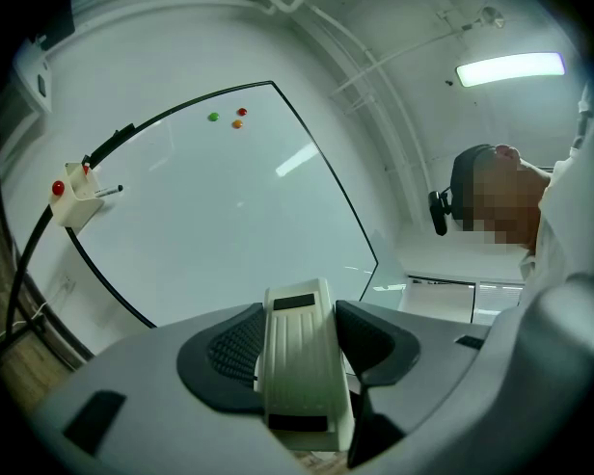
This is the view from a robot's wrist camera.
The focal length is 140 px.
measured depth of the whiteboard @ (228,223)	394 millimetres.
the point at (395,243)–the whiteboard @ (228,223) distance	2448 millimetres.
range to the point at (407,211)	2114 millimetres.
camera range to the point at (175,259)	311 millimetres.
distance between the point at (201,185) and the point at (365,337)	457 millimetres.
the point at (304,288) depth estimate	104 millimetres.
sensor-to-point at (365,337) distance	62 millimetres.
